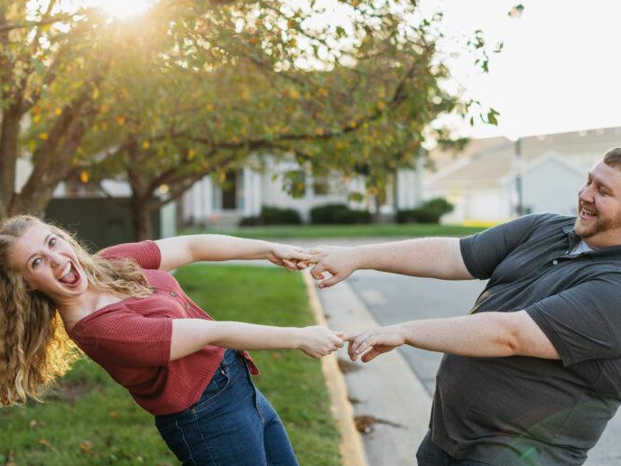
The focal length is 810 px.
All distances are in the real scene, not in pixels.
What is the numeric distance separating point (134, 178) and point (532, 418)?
1163 cm

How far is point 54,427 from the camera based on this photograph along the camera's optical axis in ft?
19.3

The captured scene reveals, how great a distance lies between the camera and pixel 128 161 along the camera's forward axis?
39.7 ft

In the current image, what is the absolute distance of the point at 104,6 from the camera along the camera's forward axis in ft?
17.4

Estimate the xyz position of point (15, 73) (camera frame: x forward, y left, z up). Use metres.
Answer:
(6.35, 2.30, 1.24)

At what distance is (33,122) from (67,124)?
76.9 inches

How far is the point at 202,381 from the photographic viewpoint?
297 centimetres

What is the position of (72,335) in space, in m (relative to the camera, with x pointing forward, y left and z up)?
(2.97, 0.86, -0.37)

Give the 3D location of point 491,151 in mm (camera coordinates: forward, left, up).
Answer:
(76414, -17110, 7727)

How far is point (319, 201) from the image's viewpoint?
143 ft

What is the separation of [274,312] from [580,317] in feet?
29.2

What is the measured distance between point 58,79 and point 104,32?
106 centimetres

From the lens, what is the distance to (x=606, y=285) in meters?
2.68

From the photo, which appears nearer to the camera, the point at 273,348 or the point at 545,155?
the point at 273,348

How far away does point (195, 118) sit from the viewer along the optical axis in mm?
7859

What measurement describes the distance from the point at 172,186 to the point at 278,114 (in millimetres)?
9156

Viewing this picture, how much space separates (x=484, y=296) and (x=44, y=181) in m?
4.94

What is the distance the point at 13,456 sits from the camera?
17.2 feet

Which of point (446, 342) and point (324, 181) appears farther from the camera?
point (324, 181)

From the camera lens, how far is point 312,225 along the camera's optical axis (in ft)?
139

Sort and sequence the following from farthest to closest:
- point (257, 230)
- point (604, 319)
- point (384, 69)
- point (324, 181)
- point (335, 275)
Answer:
point (257, 230) > point (324, 181) > point (384, 69) > point (335, 275) > point (604, 319)

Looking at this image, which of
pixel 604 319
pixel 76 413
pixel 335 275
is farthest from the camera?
pixel 76 413

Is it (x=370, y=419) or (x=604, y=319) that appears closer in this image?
(x=604, y=319)
